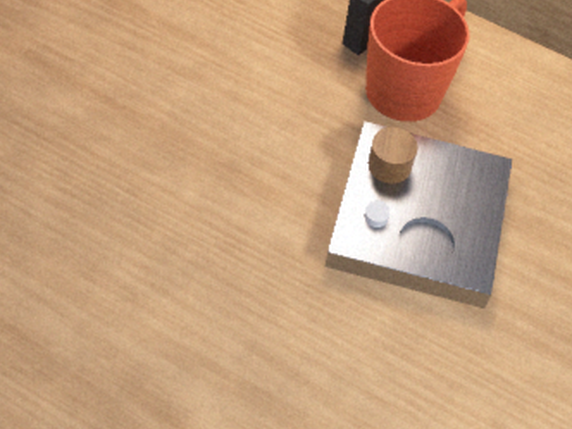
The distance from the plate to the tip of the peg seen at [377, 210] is 0.9 cm.
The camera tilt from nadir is 33 deg.
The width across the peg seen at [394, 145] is 3.9 cm.
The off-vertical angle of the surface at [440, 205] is 90 deg.
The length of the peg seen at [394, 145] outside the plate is 2.8 cm.
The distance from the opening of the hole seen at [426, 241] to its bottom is 0.7 cm.
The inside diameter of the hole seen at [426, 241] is 4.7 cm.
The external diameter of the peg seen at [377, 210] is 2.1 cm.
